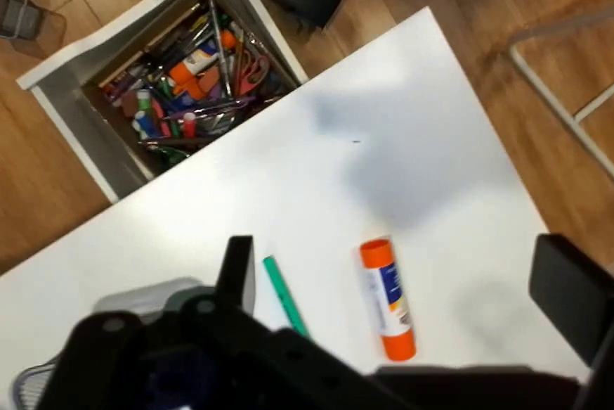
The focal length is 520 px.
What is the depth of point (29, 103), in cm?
115.5
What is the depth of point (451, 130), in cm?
43.8
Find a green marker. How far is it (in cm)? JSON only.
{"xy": [284, 296], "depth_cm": 44.9}
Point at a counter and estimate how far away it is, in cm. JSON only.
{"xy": [251, 190], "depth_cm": 44.5}
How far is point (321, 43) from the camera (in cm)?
116.4
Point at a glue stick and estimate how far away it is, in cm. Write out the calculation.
Pixel: (387, 298)
Edges: (372, 240), (402, 361)
Size in the image = √((402 − 372)² + (361 − 240)²) = 125 px
True size ≈ 10.8 cm
Depth = focal length × true size ÷ size in the image = 520 × 10.8 ÷ 125 = 44.9 cm
